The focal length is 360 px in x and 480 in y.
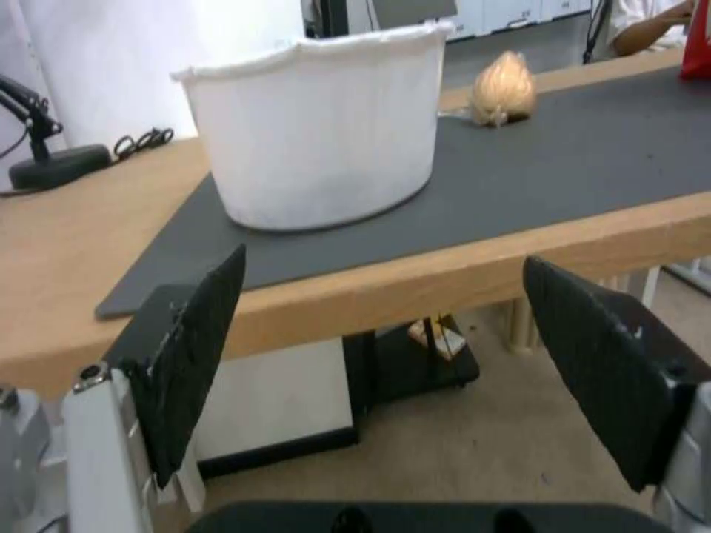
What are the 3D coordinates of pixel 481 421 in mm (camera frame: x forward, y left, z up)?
(1129, -397, -364)

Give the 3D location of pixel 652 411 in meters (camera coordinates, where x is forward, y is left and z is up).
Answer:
(0.078, -0.065, -0.024)

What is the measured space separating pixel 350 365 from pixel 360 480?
0.250m

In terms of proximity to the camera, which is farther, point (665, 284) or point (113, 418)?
point (665, 284)

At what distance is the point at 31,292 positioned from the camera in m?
0.287

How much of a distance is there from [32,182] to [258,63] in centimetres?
60.5

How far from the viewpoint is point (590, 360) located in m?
0.095

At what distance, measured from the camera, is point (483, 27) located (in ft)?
8.980

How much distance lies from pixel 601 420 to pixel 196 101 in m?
0.274

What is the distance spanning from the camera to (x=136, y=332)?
0.090 metres

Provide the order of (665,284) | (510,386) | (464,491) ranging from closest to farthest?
1. (464,491)
2. (510,386)
3. (665,284)

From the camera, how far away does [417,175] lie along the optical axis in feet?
1.025

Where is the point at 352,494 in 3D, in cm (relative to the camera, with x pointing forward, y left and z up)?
(100.9, 0.7, -47.8)

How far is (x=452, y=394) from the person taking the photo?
48.17 inches

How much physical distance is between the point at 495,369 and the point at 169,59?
120.4 centimetres

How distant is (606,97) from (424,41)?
1.437ft

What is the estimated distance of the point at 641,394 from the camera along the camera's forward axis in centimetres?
8.0

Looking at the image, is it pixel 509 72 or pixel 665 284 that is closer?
pixel 509 72

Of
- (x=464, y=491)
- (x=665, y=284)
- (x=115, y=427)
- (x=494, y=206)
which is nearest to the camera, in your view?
(x=115, y=427)

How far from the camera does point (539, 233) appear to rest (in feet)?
0.837

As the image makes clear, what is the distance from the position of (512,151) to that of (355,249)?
0.738 feet

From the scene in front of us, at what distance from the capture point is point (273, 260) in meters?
0.270

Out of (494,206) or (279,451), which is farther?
(279,451)
